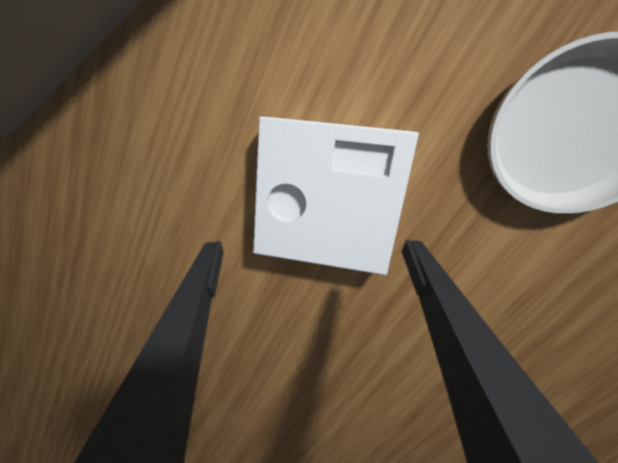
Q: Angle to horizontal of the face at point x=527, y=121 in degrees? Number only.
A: 0
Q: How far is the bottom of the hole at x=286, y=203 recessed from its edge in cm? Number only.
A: 0.7
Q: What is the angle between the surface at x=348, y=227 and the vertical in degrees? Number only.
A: 90
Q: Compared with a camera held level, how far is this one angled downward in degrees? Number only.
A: 68
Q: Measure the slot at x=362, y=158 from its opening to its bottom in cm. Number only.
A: 0.4
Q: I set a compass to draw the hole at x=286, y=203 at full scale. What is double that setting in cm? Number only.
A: 2.2
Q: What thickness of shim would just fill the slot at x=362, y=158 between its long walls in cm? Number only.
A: 1.5
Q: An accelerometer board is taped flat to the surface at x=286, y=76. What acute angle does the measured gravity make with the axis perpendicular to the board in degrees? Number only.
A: 0
